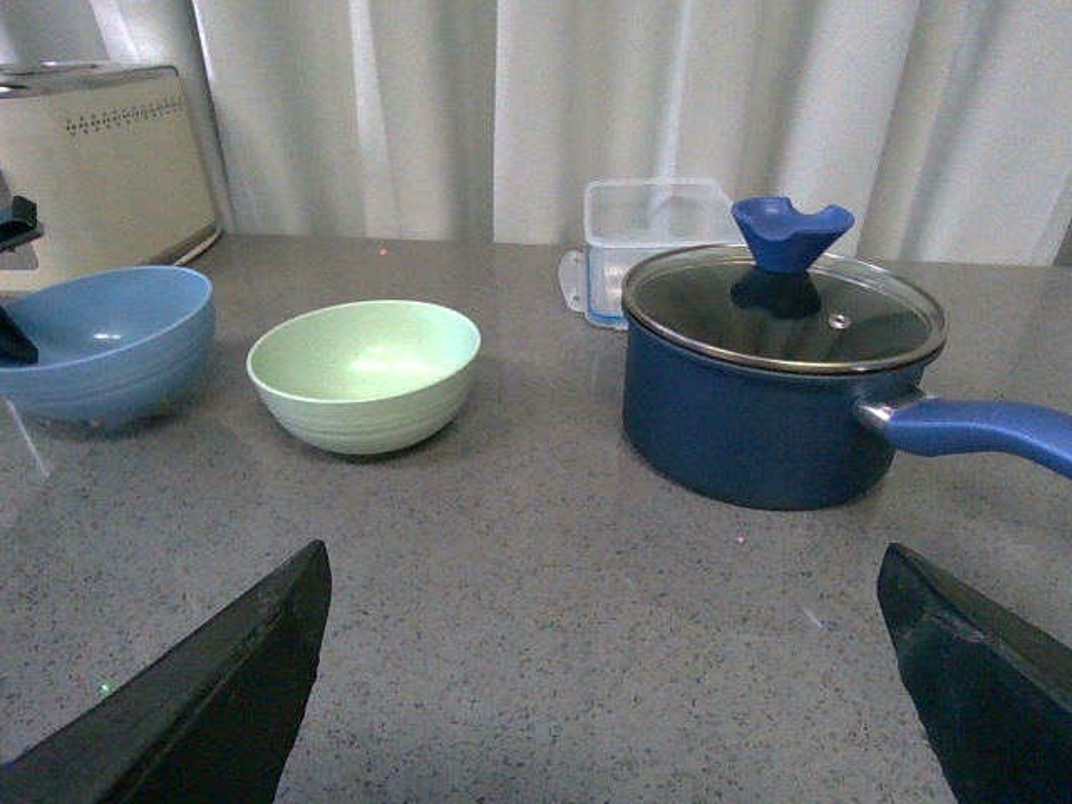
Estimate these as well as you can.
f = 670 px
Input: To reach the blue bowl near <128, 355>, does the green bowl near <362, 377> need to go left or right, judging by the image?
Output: Left
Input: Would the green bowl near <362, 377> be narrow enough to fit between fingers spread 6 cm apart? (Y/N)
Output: N
